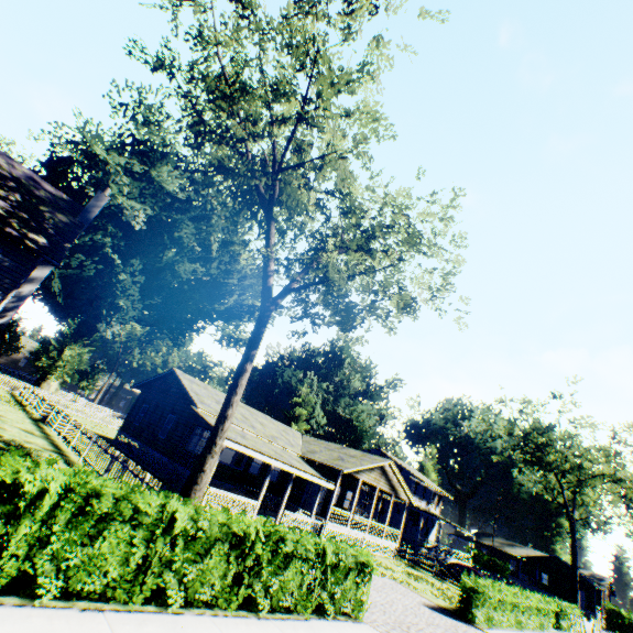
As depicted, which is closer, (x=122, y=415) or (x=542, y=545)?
(x=122, y=415)

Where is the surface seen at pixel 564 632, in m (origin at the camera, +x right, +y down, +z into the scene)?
(18.51, 23.61, 27.52)

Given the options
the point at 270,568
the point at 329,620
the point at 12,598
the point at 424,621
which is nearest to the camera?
the point at 12,598

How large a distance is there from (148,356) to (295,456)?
5913 centimetres

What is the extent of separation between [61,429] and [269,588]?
19.3m

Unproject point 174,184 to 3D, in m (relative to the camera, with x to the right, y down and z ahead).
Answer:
(-16.71, -15.54, 40.58)

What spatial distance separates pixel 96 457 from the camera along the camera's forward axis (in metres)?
16.2

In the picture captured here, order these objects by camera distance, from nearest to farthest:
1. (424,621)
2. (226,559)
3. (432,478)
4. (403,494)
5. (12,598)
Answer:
(12,598) < (226,559) < (424,621) < (403,494) < (432,478)

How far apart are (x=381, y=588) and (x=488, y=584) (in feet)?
17.7

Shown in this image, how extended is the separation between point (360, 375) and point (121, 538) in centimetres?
6357

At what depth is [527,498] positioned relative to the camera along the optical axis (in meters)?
79.4

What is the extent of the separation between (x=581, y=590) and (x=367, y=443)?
135 feet

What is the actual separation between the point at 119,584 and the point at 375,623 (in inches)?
343

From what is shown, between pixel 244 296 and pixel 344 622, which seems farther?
pixel 244 296

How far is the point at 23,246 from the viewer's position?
13.0 metres

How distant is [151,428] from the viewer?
2572cm

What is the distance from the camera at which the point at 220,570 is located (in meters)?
7.69

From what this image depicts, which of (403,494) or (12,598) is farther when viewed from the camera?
(403,494)

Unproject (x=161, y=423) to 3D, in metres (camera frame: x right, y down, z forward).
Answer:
(-11.11, 7.60, 25.23)

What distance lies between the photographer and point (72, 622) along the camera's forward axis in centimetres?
538

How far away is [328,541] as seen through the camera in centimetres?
1075

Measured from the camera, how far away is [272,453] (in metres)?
22.7

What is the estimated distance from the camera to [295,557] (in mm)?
9340
